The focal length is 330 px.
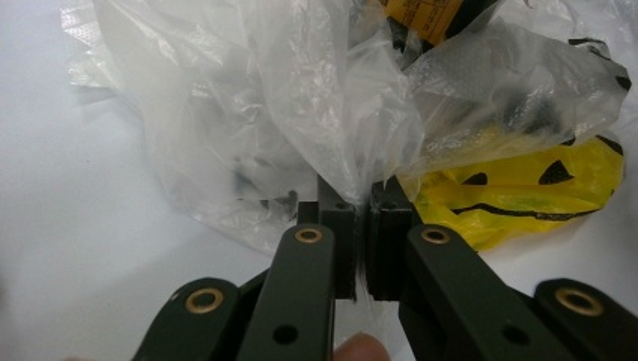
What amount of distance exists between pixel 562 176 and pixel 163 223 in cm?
14.7

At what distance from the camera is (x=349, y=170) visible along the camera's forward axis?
0.279 ft

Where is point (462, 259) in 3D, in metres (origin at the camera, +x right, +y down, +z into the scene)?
(0.026, 0.014, 0.060)

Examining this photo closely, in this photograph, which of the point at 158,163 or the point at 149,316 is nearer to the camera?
the point at 149,316

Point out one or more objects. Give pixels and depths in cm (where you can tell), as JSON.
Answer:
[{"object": "yellow smiley-face bag", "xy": [519, 193], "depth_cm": 12.2}, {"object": "clear plastic bag", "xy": [301, 113]}]

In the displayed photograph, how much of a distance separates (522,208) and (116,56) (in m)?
0.162

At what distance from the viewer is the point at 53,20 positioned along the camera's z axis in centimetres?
14.5

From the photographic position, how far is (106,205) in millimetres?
106

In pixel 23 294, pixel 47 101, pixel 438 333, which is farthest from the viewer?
pixel 47 101

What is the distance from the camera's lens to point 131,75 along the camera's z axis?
12.0 centimetres

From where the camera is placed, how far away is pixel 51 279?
9.3 centimetres

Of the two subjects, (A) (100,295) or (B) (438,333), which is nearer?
(B) (438,333)

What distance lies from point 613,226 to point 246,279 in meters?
0.145

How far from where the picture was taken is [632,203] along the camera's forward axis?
0.139m

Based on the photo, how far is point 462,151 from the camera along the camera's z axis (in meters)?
0.108

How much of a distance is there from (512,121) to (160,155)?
0.390 feet

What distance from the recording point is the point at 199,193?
0.102m

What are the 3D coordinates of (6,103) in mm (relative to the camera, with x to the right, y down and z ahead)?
(-116, -29, 120)
